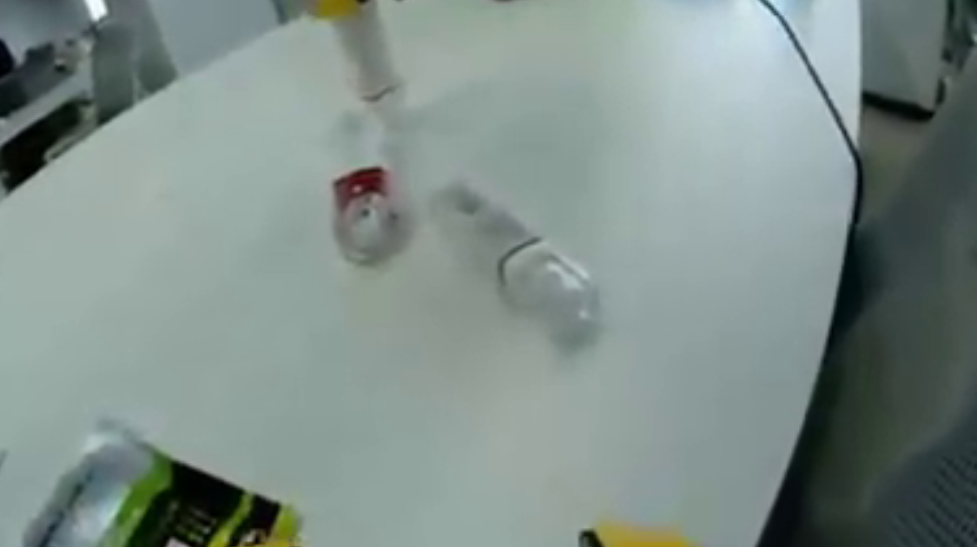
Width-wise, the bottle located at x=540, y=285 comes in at 3.0 centimeters.
